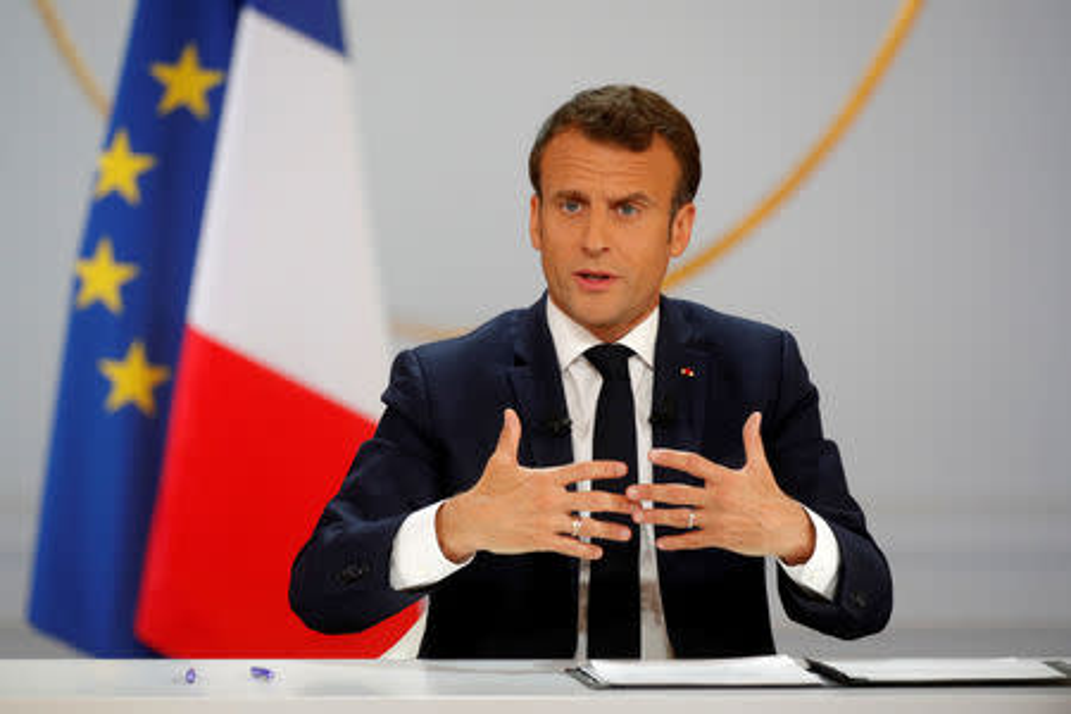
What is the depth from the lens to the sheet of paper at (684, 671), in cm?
425.2
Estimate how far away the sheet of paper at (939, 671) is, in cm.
426.5
